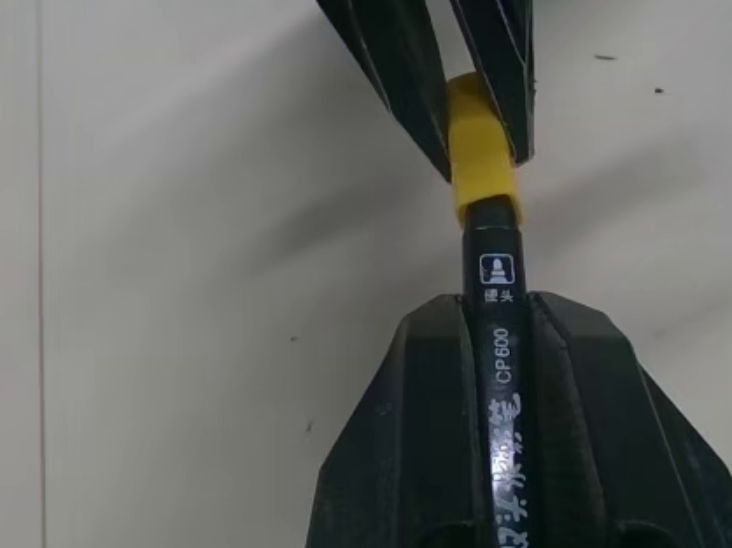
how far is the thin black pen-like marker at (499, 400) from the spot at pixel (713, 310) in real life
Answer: Measured point to point, the spot at pixel (713, 310) and the thin black pen-like marker at (499, 400) are 8.3 centimetres apart.
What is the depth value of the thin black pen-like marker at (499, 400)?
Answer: The thin black pen-like marker at (499, 400) lies at roughly 8.3 centimetres from the camera.
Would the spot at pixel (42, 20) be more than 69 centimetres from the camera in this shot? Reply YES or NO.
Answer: NO.
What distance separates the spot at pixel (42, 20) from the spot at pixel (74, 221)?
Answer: Measured point to point, the spot at pixel (42, 20) and the spot at pixel (74, 221) are 14.3 centimetres apart.
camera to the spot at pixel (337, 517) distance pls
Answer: The spot at pixel (337, 517) lies at roughly 6.2 centimetres from the camera.
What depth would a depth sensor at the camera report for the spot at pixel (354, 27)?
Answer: From where the picture was taken, the spot at pixel (354, 27) is about 11.7 centimetres away.
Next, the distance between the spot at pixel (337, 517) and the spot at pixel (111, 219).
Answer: Going straight from the spot at pixel (337, 517) to the spot at pixel (111, 219) covers 22.8 centimetres.
